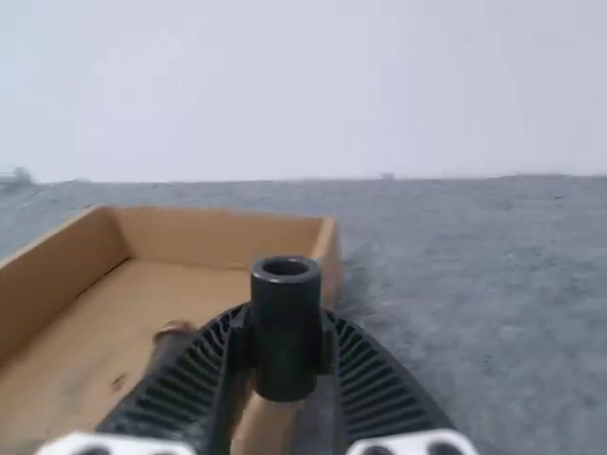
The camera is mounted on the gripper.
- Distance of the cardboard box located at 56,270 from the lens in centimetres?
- ~22.0 cm
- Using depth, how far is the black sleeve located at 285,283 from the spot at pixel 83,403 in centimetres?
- ~13.1 cm
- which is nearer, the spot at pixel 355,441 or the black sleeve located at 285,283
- the spot at pixel 355,441
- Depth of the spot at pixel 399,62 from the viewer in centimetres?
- ~31.2 cm
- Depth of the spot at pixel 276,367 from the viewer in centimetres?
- ~10.8 cm
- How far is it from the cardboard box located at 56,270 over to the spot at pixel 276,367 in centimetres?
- ~16.6 cm
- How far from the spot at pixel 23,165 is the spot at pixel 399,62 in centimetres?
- ~36.0 cm
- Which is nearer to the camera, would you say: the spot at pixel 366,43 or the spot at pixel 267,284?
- the spot at pixel 267,284
